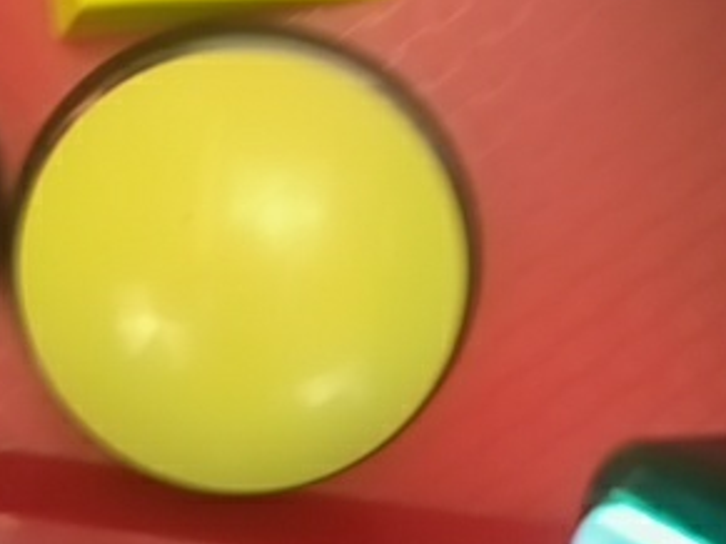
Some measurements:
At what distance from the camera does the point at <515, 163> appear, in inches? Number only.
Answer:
6.4
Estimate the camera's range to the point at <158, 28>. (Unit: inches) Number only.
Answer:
5.8
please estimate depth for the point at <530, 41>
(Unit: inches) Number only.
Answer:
6.4
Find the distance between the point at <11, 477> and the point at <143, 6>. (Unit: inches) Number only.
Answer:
3.6
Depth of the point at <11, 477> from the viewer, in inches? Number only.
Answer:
6.0
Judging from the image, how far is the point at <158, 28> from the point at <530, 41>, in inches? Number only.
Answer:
2.8
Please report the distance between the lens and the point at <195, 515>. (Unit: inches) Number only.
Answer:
6.1
